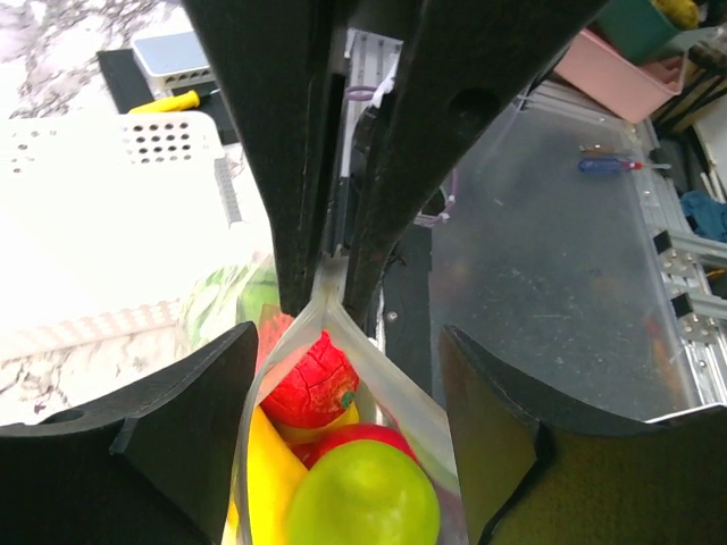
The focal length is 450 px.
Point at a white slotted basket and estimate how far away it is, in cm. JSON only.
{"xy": [119, 204], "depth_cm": 48.6}
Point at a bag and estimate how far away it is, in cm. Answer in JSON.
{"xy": [390, 400], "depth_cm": 13.5}
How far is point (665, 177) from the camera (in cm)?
79.7
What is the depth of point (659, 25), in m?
0.724
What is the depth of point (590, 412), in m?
0.076
